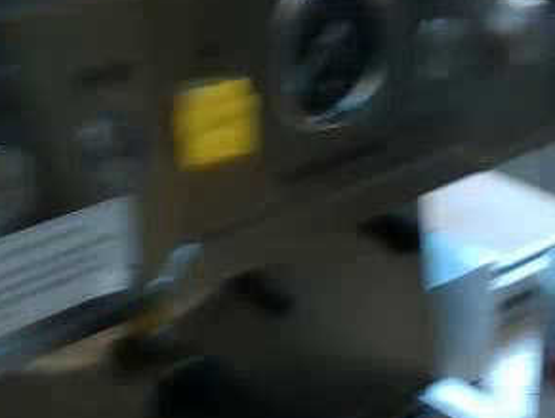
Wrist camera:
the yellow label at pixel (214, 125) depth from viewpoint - 12.2in.
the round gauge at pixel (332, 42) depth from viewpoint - 12.9in.
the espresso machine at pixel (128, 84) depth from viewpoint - 11.4in.
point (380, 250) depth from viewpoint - 20.5in.
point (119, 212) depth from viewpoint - 11.8in.
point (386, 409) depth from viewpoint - 22.1in.
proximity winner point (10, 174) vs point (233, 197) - Point (10, 174).
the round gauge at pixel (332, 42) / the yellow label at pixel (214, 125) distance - 1.8in.
